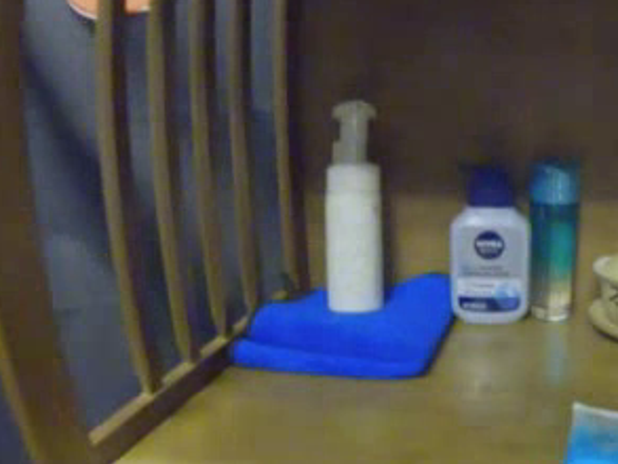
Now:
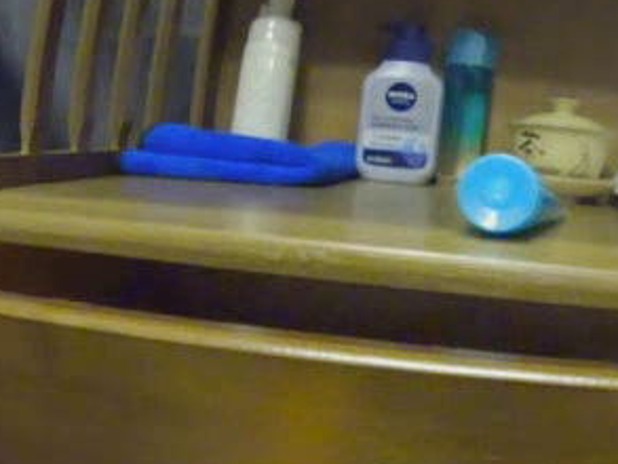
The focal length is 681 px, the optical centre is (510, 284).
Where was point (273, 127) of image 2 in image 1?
[368, 283]
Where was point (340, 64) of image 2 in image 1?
[423, 196]
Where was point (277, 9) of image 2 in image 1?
[350, 152]
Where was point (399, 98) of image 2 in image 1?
[487, 246]
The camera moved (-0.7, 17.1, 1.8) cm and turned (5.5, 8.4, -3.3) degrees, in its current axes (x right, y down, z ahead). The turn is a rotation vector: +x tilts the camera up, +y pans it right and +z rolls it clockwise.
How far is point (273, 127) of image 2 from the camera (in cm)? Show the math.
Match in image 1: (368, 283)
Lens distortion: too large to triangulate
Depth by eye ≈ 48.2 cm
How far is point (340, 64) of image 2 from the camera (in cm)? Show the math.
Match in image 1: (423, 196)
Lens distortion: too large to triangulate
Depth by eye ≈ 52.6 cm
